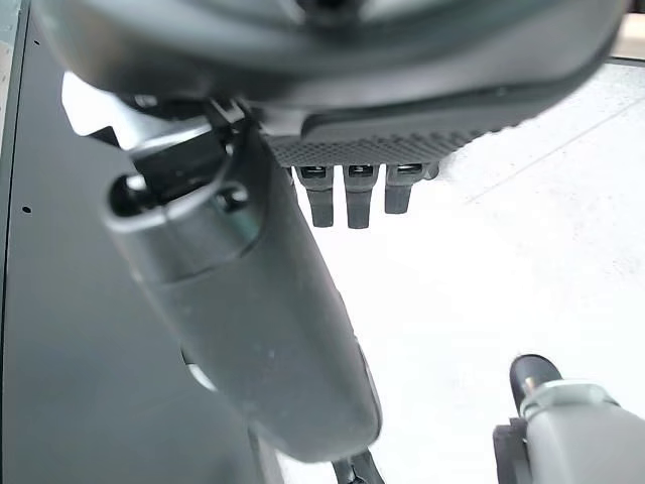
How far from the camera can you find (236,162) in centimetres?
5.1

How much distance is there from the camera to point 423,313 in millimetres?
510

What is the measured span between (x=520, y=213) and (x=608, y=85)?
0.766 feet

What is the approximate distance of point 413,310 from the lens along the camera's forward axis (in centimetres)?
51.8

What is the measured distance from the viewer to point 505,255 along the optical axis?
0.480m

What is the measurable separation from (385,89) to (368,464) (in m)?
0.588

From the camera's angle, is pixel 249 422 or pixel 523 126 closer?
pixel 249 422

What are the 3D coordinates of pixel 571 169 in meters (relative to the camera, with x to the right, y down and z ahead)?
(0.386, -0.121, 0.464)

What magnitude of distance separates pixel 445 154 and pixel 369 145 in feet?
0.074

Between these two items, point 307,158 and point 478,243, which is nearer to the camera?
point 307,158

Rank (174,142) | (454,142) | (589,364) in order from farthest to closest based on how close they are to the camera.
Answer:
(589,364) → (454,142) → (174,142)

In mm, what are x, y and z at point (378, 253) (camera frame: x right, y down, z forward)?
(109, 7, 562)

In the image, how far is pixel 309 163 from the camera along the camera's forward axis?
0.088 meters

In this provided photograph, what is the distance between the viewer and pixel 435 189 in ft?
1.771

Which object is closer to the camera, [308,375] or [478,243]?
[308,375]

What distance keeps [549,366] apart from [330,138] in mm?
527

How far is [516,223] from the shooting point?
18.94 inches

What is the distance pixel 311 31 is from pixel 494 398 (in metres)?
0.548

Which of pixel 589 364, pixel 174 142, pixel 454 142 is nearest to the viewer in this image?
pixel 174 142

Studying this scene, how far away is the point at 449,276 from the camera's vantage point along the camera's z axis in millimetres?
504

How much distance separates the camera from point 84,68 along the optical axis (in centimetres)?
4.6

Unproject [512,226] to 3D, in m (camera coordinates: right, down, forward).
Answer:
(0.305, -0.037, 0.482)

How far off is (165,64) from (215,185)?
0.059 ft
